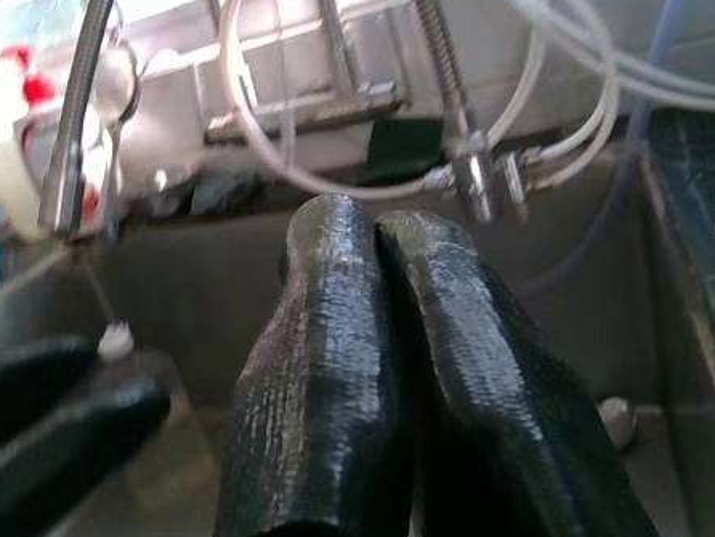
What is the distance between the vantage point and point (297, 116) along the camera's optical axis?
540 mm

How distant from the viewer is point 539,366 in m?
0.07

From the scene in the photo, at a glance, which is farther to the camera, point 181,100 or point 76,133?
point 181,100

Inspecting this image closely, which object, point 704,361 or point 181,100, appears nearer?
point 704,361

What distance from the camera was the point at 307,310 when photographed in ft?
0.22

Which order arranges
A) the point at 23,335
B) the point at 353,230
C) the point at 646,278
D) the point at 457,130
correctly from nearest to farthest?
the point at 353,230 < the point at 457,130 < the point at 646,278 < the point at 23,335

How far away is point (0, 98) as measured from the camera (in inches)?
24.88

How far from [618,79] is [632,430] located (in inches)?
10.21

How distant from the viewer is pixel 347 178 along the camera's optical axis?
509 millimetres

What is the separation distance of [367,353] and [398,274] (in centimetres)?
1.8

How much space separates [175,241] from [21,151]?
0.628 feet

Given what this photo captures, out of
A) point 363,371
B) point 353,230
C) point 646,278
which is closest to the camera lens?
point 363,371

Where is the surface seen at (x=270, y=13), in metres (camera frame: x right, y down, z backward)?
(-0.076, -0.222, -0.543)

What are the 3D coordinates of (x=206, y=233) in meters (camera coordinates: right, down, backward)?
(-0.140, -0.034, -0.585)

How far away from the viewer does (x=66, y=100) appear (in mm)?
352

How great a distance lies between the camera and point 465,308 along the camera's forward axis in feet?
0.23

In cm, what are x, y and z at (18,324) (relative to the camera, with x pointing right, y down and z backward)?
(-31.2, 5.1, -57.8)

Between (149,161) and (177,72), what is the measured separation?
0.304 ft

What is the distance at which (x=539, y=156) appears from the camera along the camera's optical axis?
0.37 m

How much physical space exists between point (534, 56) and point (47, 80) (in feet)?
1.60

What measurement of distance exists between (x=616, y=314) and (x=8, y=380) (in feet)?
1.34

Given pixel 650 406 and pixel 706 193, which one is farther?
pixel 650 406

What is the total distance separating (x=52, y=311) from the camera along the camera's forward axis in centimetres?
60.4
